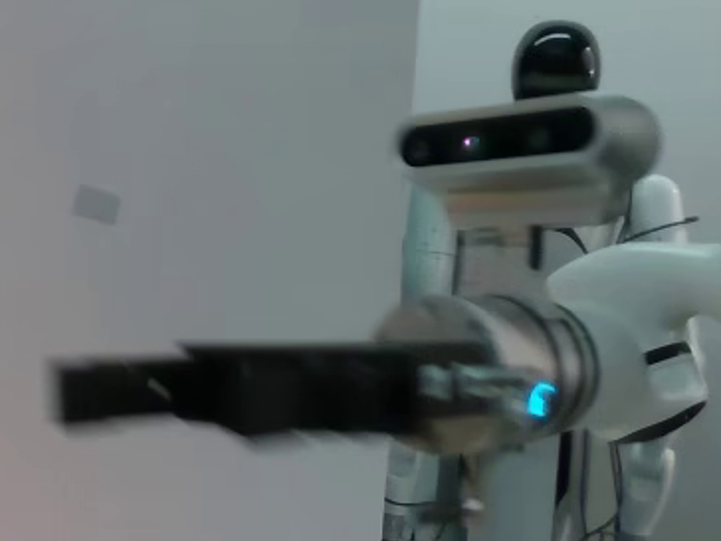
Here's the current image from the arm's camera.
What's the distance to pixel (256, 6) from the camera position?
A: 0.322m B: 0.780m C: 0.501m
B
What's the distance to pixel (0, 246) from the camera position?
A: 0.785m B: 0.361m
A
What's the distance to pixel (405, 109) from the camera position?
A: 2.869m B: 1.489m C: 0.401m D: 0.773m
D
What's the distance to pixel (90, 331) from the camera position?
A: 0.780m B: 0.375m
A
